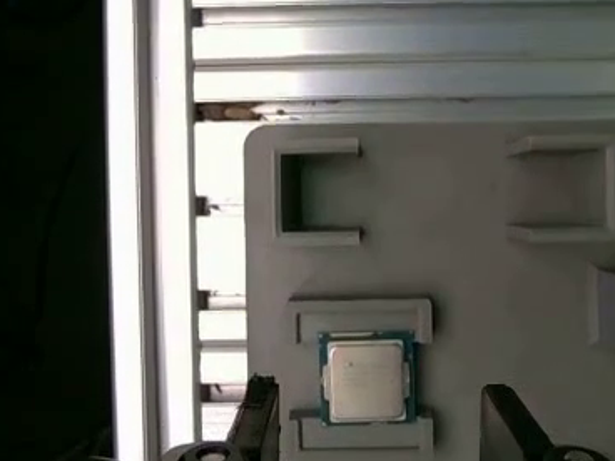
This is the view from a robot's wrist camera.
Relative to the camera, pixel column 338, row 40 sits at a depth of 27.8 cm.
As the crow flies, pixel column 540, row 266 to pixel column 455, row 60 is 9.3 cm.
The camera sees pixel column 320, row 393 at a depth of 27.2 cm.
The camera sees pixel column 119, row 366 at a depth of 29.1 cm.
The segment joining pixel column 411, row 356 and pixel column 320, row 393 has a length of 4.0 cm.
